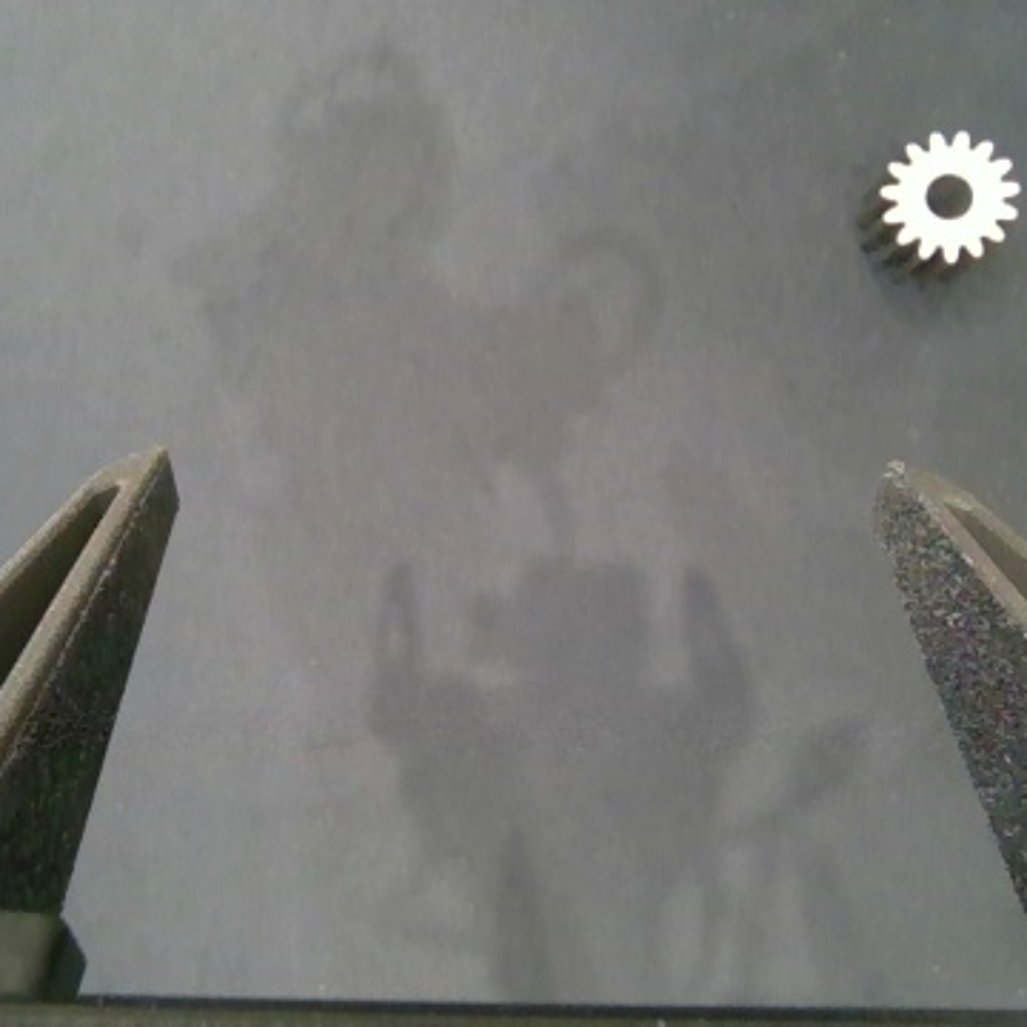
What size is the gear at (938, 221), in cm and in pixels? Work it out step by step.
Real size ~ 4.3 cm
Opposite edges: (915, 270), (975, 144)
Apparent size = sqrt((975 - 915)**2 + (270 - 144)**2) = 140 px
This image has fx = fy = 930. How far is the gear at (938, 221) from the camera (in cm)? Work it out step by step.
Distance = focal length * real size / apparent size = 930 * 4.3 / 140 = 28.6 cm
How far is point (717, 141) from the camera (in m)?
0.324
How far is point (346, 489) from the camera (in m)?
0.336
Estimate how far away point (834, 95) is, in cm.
32.0
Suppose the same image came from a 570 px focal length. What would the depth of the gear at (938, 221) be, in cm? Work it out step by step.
Distance = focal length * real size / apparent size = 570 * 4.3 / 140 = 17.5 cm
